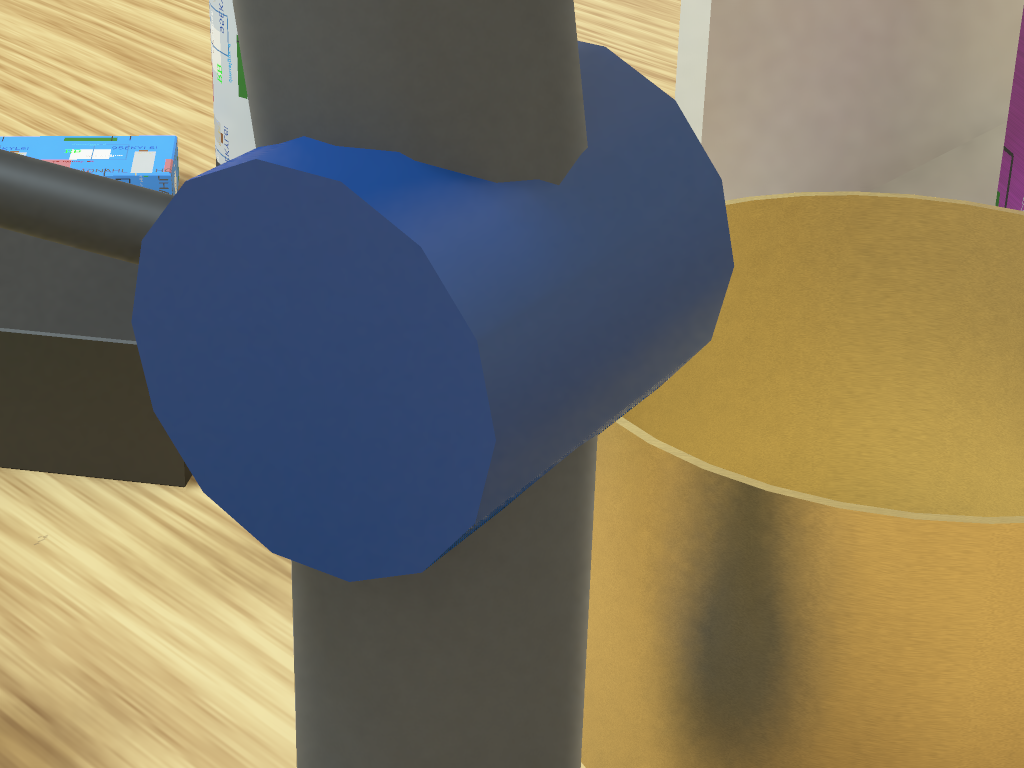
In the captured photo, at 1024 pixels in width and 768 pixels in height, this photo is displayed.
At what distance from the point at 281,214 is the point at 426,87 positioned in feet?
0.112

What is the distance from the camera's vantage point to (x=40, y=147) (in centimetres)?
93.3

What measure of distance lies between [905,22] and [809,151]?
0.078 metres

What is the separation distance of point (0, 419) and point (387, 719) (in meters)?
0.325

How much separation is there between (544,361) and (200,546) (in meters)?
0.329

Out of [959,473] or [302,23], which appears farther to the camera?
[959,473]

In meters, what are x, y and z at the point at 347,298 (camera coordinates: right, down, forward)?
(-0.029, -0.015, 0.376)

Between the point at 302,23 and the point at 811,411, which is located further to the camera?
the point at 811,411

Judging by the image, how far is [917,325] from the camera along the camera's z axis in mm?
680

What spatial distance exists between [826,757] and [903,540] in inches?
2.66

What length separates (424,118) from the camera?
14.84 inches

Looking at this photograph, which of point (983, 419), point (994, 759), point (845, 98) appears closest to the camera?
point (994, 759)

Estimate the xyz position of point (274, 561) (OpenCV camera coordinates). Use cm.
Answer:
(-7.6, 5.7, 68.0)

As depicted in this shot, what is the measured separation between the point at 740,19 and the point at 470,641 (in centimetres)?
44.0

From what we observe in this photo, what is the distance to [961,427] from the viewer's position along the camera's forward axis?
689 mm

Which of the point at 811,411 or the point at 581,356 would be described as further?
the point at 811,411

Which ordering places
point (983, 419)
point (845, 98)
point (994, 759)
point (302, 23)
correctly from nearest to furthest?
point (302, 23) < point (994, 759) < point (983, 419) < point (845, 98)

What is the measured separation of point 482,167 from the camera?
383 mm

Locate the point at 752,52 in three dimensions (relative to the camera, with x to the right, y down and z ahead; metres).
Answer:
(0.093, -0.129, 0.824)

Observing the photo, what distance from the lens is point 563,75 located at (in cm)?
39.2

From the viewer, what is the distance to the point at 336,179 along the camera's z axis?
0.367 metres

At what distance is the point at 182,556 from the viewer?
2.234 feet

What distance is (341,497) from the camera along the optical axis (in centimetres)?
39.6
